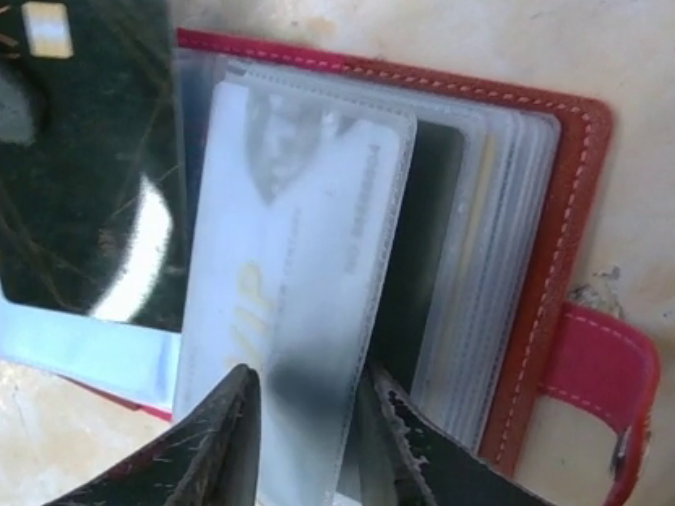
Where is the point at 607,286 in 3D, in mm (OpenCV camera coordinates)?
(56, 7, 145)

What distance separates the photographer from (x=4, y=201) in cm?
17.3

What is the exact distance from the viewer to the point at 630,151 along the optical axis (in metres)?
0.139

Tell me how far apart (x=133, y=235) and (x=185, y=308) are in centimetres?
2.2

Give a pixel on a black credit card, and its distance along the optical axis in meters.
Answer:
(86, 164), 0.163 meters

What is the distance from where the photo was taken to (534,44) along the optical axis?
14.3 cm

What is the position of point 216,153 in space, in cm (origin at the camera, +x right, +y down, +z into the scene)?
(-2.7, -2.2, 15.6)

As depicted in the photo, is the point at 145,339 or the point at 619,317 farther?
the point at 145,339

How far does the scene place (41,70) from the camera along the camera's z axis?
152 millimetres

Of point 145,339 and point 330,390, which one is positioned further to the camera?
point 145,339

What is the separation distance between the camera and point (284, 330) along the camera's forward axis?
0.493 feet

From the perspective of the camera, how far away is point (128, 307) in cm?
17.8

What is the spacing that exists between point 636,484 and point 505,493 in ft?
0.262

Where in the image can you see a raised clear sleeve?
[297,260]

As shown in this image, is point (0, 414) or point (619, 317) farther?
point (0, 414)

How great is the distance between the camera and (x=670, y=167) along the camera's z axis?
0.137m

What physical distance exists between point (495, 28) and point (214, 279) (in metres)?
0.081

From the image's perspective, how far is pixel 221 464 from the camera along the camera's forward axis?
93 millimetres

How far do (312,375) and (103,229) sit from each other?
0.213ft
